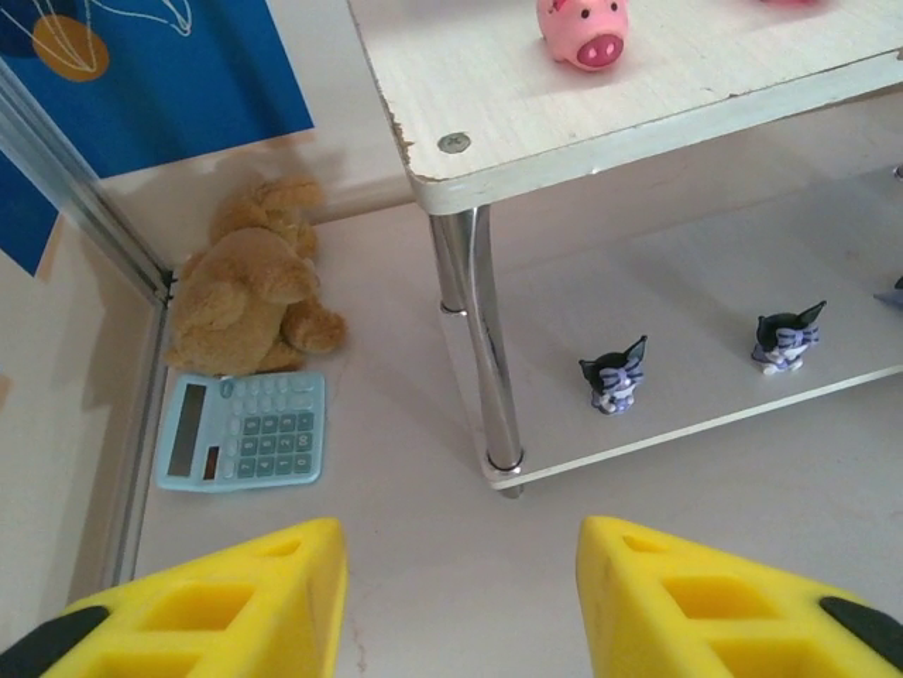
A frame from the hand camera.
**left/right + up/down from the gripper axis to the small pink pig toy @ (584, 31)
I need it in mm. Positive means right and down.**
+46, -86

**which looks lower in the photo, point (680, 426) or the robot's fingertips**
the robot's fingertips

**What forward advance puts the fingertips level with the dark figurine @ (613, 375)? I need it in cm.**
27.6

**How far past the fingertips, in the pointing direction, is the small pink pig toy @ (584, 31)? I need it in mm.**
164

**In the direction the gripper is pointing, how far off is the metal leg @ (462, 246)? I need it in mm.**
153

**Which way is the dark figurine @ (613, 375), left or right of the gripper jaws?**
right

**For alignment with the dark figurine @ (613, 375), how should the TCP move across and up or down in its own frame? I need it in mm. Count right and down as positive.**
+111, +122

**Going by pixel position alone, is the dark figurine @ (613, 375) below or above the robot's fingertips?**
above

